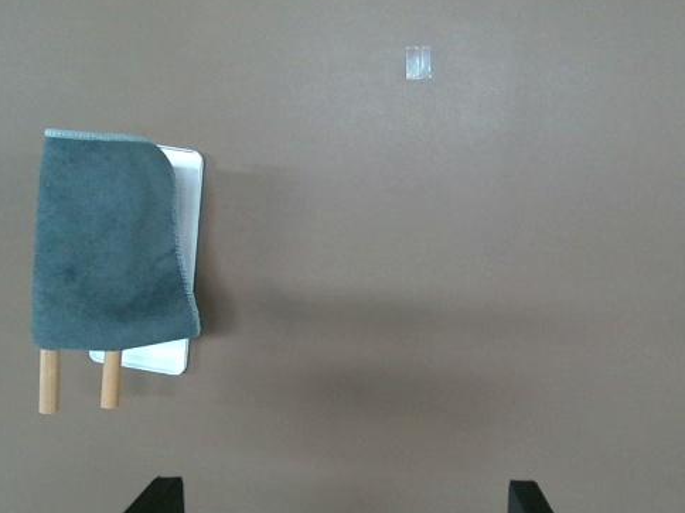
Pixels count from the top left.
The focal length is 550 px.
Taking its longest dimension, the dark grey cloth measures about 181 millimeters.
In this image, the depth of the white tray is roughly 580 millimeters.
